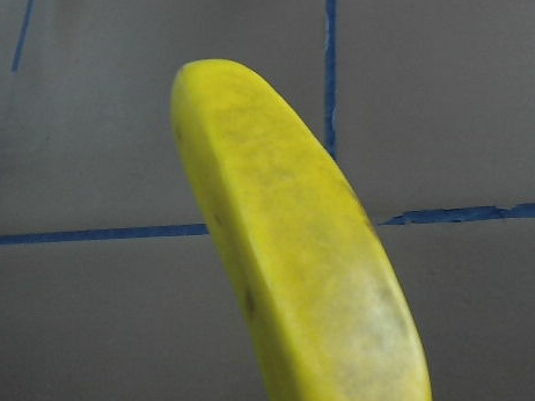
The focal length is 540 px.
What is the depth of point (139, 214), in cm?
49.7
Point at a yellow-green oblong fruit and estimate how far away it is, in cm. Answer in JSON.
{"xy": [338, 347], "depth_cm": 11.5}
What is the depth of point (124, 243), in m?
0.493
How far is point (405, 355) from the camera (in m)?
0.118
